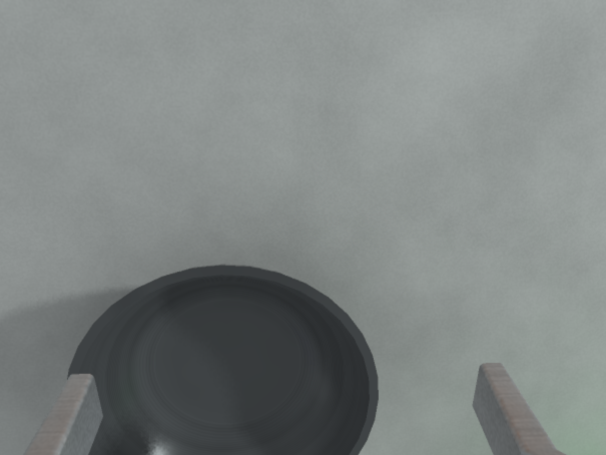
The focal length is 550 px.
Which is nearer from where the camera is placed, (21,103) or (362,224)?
(21,103)

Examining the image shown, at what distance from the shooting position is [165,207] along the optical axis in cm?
17.8

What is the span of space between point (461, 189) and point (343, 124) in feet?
0.15

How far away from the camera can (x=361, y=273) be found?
19.3cm

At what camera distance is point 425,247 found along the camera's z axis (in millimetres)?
192

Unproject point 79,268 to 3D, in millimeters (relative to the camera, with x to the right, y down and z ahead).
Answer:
(-74, 13, 181)

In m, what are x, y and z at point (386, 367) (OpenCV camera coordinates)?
(0.031, 0.053, 0.207)

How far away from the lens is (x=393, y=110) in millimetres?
175

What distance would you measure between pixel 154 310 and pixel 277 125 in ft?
0.23

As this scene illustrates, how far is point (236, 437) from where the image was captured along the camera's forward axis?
0.20 m

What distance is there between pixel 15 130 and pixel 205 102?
0.187ft

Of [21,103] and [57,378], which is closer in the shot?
[21,103]

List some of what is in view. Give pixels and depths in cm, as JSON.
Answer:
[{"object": "bowl", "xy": [228, 377], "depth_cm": 19.7}]

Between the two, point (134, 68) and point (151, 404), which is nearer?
point (134, 68)

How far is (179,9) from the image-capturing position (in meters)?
0.16

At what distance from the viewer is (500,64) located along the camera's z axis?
17.3 centimetres

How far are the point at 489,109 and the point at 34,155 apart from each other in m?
0.14

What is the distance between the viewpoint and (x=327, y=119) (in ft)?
0.57
